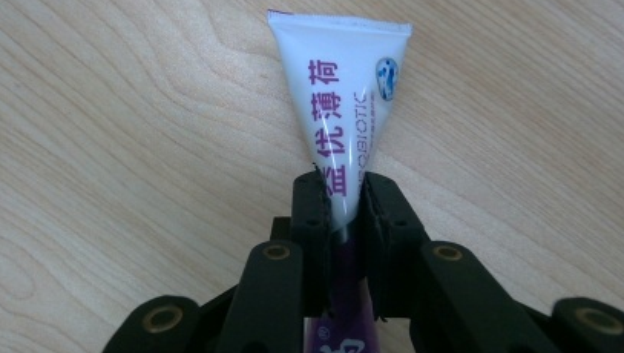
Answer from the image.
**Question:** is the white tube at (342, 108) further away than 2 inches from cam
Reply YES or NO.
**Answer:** YES.

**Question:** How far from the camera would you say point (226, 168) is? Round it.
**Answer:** 5 inches.

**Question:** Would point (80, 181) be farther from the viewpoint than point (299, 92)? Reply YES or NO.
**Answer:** YES.

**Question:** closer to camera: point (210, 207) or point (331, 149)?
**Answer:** Point (331, 149).

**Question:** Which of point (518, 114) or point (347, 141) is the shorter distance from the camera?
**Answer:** Point (347, 141).

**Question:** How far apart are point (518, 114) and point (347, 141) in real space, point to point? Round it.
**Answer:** 3 inches.

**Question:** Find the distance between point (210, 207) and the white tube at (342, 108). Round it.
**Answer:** 3 inches.

